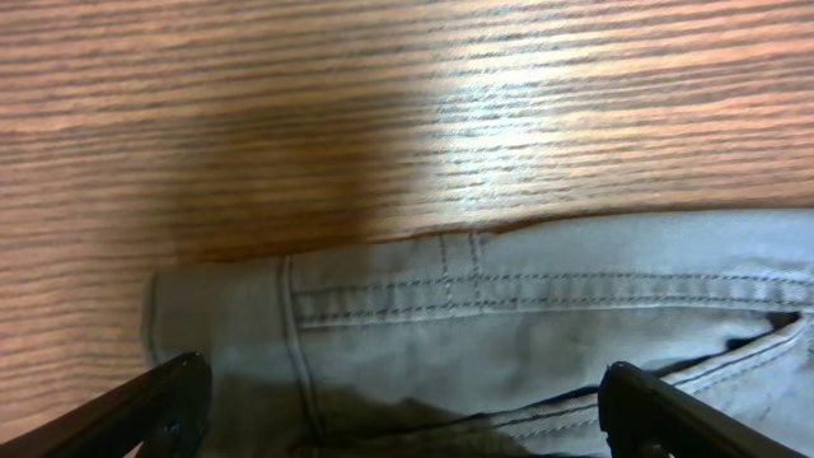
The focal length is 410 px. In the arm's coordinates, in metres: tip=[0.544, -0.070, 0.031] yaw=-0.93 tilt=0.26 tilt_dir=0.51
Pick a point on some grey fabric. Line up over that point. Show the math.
Grey fabric: at (427, 345)
Where the gripper would land: (402, 325)
Error right in the picture: about 0.007 m
Error up in the picture: about -0.007 m
Picture right, in the arm's axes = (cos(yaw), sin(yaw)) = (cos(-0.93), sin(-0.93)) = (0.598, -0.802)
Picture up, in the arm's axes = (-sin(yaw), cos(yaw)) = (0.802, 0.598)
Move = error right * picture right + error up * picture up = 0.007 * (0.598, -0.802) + (-0.007) * (0.802, 0.598) = (-0.001, -0.010) m
Target = tip + move = (0.544, -0.070) + (-0.001, -0.010) = (0.543, -0.080) m
Length of the move = sqrt((-0.001)^2 + (-0.010)^2) = 0.010 m
Lined up already (within 0.02 m)? 0.010 < 0.02, so yes
